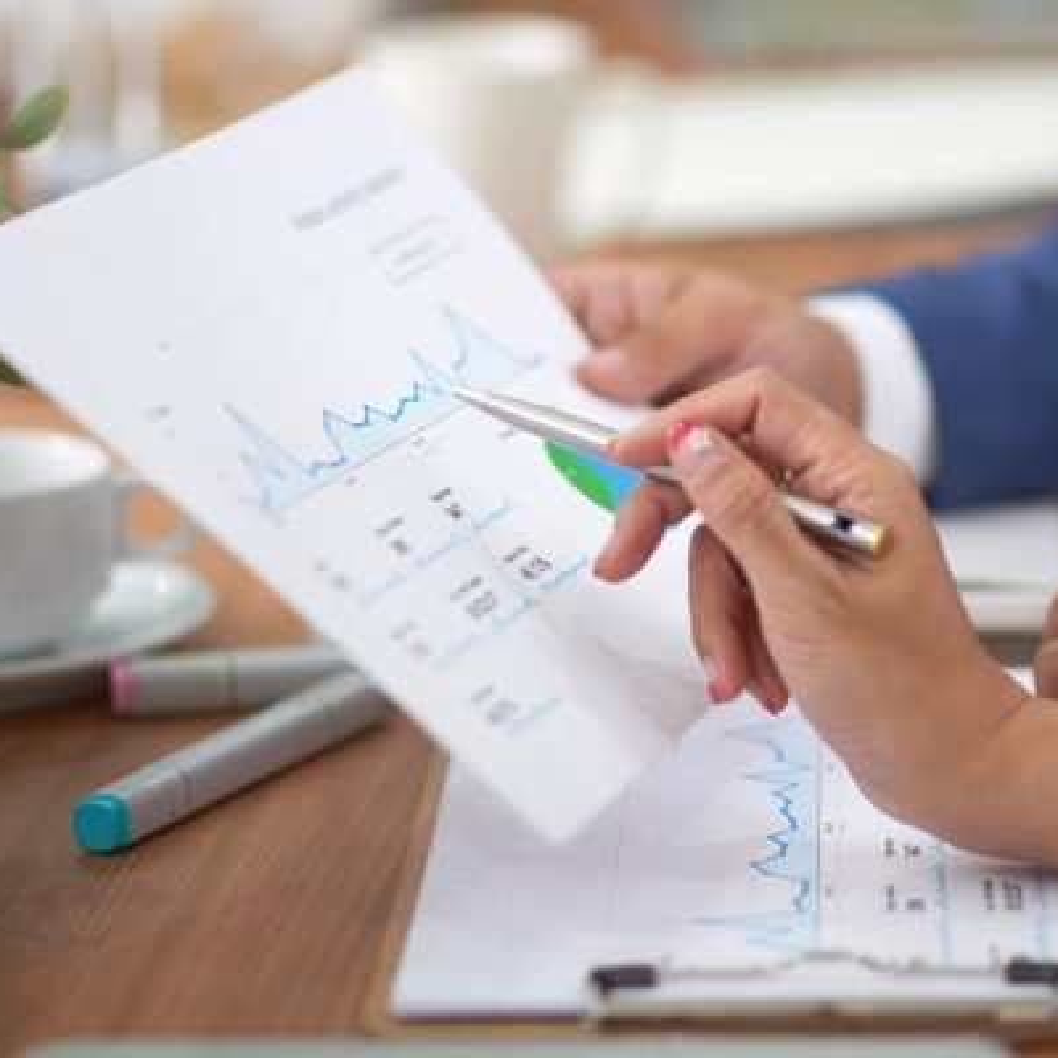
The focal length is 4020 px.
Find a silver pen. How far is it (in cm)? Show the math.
Position in the image: (604, 435)
Edge pixels: (450, 392), (890, 546)
Apparent size = √((890 - 450)² + (546 - 392)²) = 466 px
Actual size ≈ 14.2 cm
Distance from the camera = focal length × actual size / apparent size = 4020 × 14.2 / 466 = 122.5 cm
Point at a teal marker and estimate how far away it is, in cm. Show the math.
Position in the image: (226, 763)
Edge pixels: (72, 837), (376, 691)
Apparent size = √((376 - 72)² + (837 - 691)²) = 337 px
Actual size ≈ 11.1 cm
Distance from the camera = focal length × actual size / apparent size = 4020 × 11.1 / 337 = 132.4 cm
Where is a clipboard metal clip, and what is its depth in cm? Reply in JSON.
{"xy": [837, 990], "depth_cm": 114.8}
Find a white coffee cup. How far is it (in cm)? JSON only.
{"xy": [3, 540], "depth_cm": 142.3}
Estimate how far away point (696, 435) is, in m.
1.206
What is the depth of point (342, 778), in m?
1.350
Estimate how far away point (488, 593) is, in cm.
120.9
